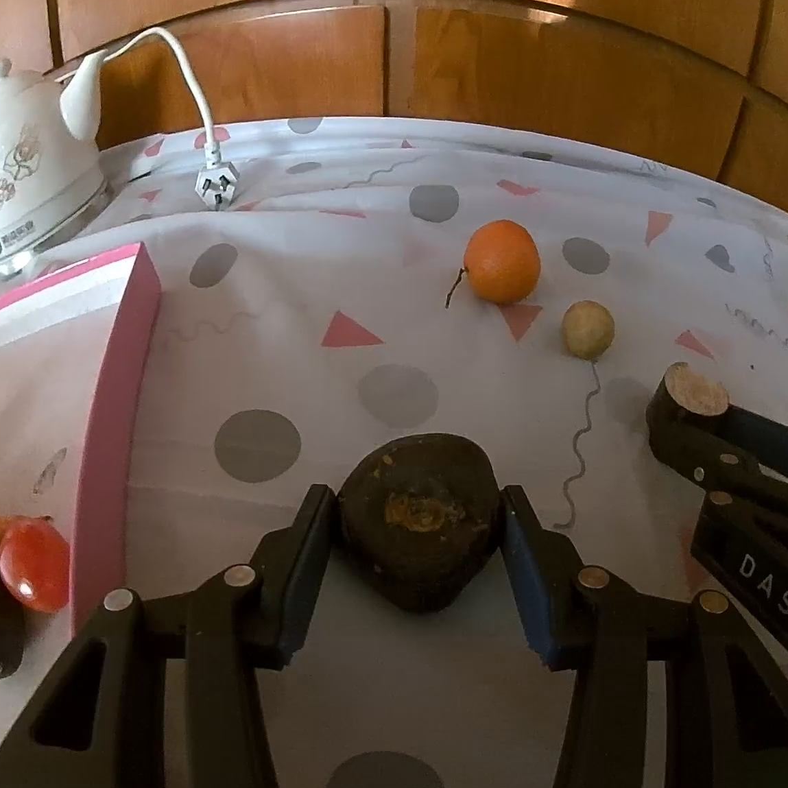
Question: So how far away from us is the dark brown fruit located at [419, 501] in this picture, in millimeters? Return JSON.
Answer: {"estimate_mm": 106}

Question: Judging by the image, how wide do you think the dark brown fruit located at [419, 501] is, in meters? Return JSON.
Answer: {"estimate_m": 0.044}

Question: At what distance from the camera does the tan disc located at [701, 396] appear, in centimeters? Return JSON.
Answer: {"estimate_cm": 14.5}

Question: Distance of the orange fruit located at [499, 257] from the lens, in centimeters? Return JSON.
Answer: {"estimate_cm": 18.3}

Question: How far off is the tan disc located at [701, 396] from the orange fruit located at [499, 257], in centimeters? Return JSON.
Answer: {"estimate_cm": 10.8}

